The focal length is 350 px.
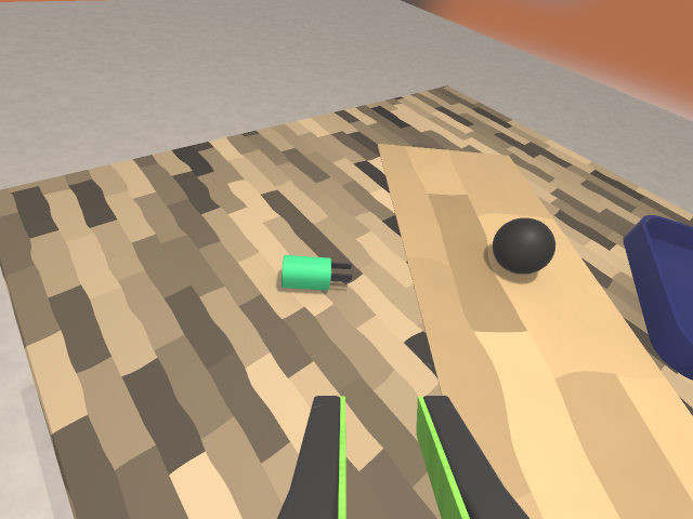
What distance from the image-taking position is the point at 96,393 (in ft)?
0.770

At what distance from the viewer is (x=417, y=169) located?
479 millimetres

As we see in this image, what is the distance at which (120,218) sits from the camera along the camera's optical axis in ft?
1.124

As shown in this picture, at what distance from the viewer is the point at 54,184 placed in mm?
362

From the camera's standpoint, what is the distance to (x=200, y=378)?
250 mm

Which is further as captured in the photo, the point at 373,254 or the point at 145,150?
the point at 145,150

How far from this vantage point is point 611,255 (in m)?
0.412

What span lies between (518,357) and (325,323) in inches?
6.51

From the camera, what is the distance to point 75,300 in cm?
27.8

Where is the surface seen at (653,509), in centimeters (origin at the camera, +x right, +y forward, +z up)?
(20.3, 23.4, -16.6)

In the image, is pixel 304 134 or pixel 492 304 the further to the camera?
pixel 304 134

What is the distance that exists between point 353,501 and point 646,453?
22.0cm

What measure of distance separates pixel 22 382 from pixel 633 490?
139.4 centimetres

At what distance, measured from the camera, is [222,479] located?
21.2 centimetres

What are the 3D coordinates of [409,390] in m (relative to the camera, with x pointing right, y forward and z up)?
(0.048, 0.266, -0.099)

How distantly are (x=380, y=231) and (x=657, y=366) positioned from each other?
27.9cm

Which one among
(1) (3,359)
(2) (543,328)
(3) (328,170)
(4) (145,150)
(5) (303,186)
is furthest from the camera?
(4) (145,150)
